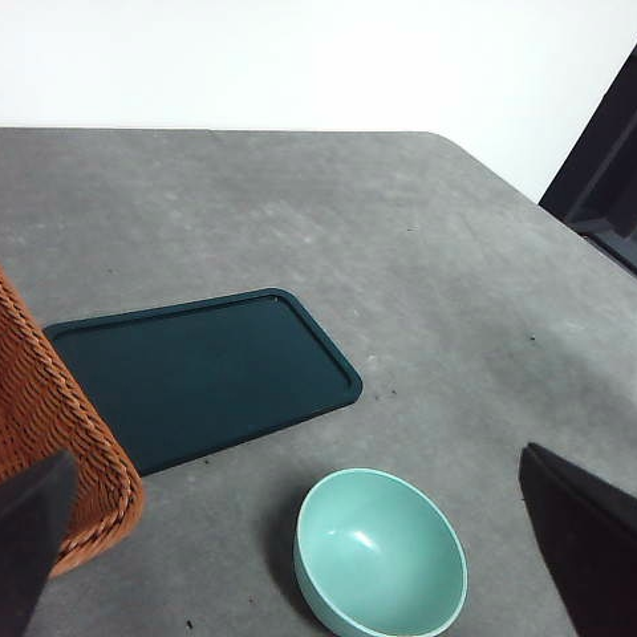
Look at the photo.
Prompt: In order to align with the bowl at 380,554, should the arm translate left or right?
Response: right

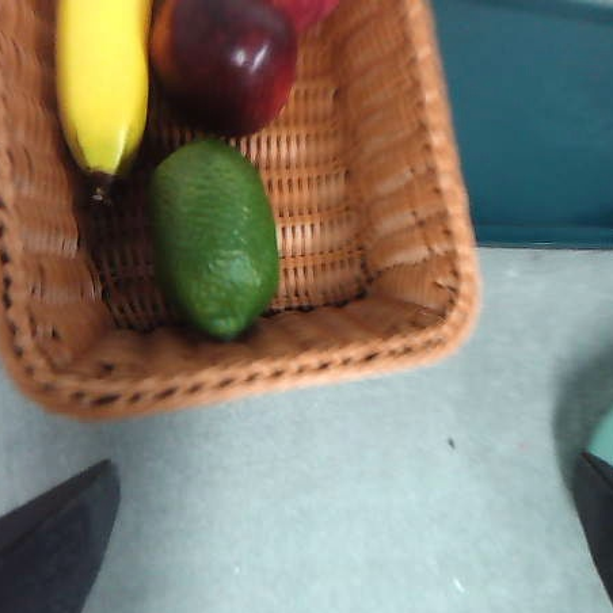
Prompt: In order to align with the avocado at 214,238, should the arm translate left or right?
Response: left

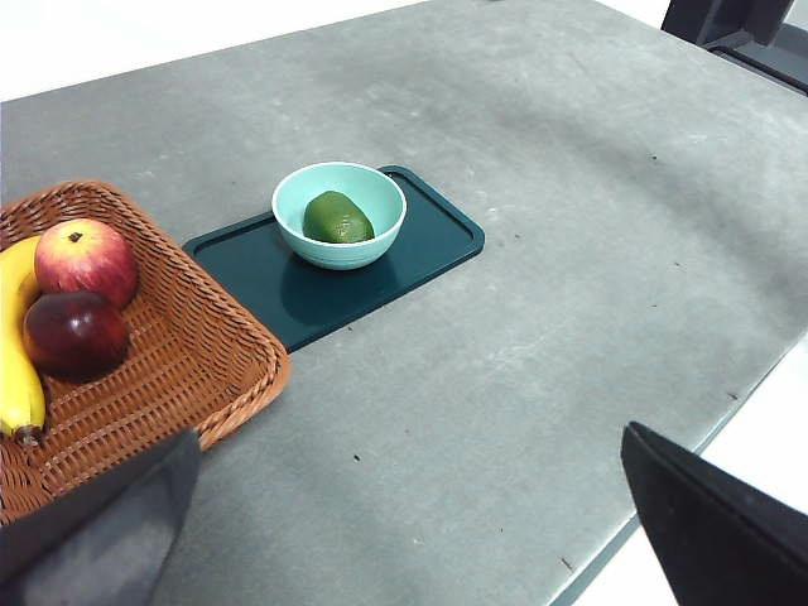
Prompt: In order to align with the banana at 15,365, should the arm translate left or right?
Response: left

